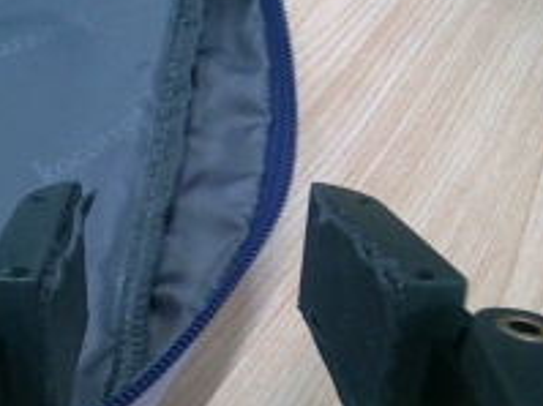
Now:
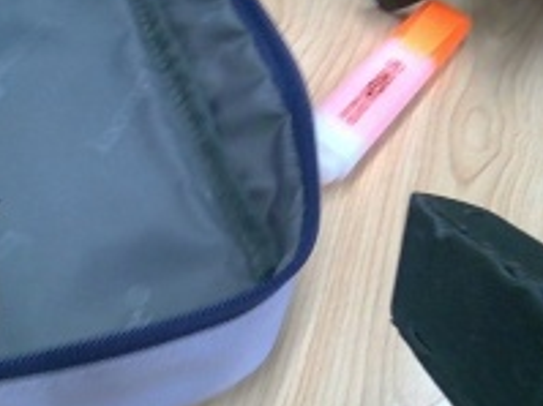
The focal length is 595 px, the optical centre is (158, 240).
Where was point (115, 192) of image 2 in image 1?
out of view
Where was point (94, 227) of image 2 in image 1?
out of view
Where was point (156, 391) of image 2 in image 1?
out of view
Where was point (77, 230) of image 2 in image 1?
out of view
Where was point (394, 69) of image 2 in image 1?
out of view
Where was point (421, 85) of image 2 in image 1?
out of view
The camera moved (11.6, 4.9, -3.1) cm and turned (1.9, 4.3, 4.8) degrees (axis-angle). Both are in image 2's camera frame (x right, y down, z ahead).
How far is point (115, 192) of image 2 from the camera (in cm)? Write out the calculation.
Match in image 1: out of view, so can't triangulate
Depth: about 19.7 cm
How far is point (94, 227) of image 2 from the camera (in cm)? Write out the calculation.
Match in image 1: out of view, so can't triangulate
Depth: about 18.9 cm
